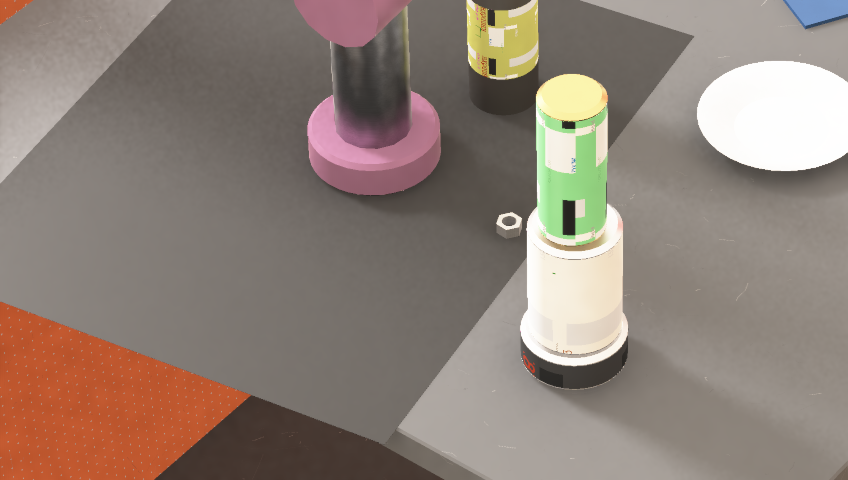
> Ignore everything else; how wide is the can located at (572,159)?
around 0.05 metres
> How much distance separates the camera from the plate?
around 3.07 metres
